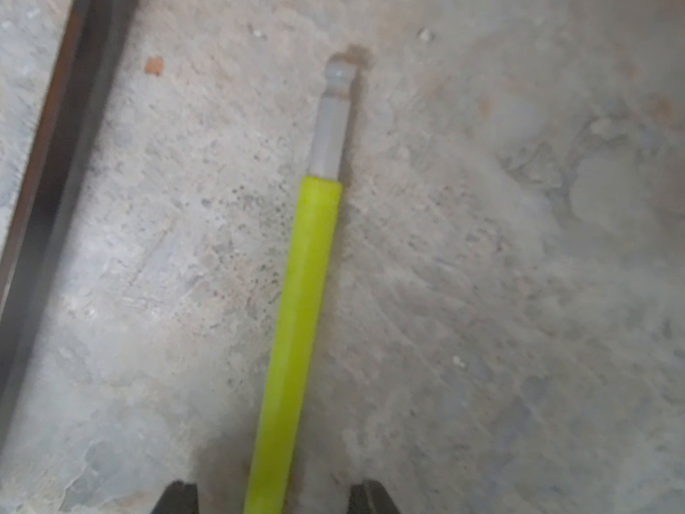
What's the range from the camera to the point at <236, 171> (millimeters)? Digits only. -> 89
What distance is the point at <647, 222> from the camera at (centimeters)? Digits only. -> 9.3
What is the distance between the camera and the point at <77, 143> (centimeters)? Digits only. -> 8.4
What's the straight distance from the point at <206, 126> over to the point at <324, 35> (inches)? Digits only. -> 1.0
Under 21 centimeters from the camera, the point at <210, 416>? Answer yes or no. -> Yes.
